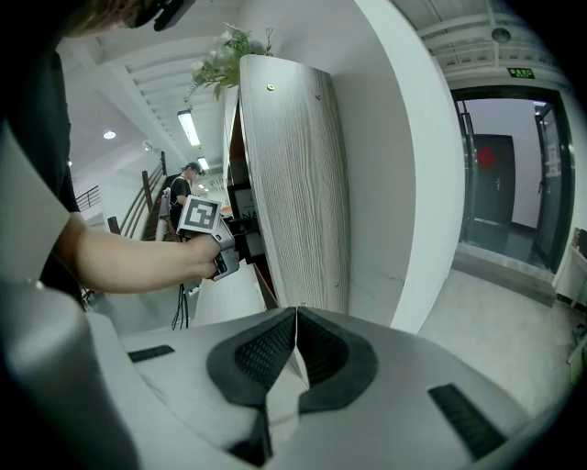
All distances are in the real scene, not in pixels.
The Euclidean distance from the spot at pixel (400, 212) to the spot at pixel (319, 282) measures 14.5 centimetres.
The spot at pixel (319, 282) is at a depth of 20.2 centimetres.
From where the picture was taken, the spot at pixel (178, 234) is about 20.8 centimetres away.
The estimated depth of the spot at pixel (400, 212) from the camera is 14.0 centimetres.
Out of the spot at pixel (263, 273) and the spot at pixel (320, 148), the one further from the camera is the spot at pixel (263, 273).
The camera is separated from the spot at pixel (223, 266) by 25.7 centimetres.
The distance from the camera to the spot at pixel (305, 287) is 19.2 centimetres.
